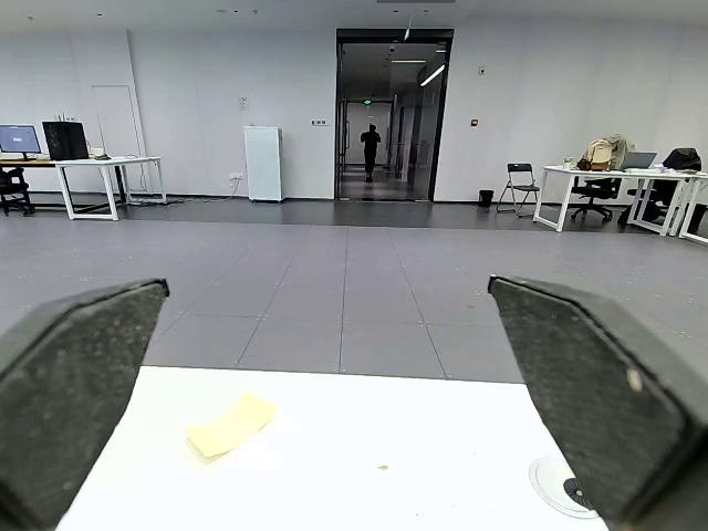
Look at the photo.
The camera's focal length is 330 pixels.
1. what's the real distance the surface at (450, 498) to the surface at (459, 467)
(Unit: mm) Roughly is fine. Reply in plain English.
A string stretched from the surface at (450, 498) to the surface at (459, 467) would measure 37mm.
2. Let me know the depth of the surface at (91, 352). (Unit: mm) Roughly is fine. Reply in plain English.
The surface at (91, 352) sits 68mm from the camera.
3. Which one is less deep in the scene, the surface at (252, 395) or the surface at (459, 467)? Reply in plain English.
Looking at the surface at (252, 395) and the surface at (459, 467), the camera sits closer to the surface at (459, 467).
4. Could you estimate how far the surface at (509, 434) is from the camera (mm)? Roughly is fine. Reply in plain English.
The range from the camera to the surface at (509, 434) is 369mm.
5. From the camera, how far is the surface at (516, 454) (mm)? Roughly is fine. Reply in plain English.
The distance from the camera to the surface at (516, 454) is 345mm.
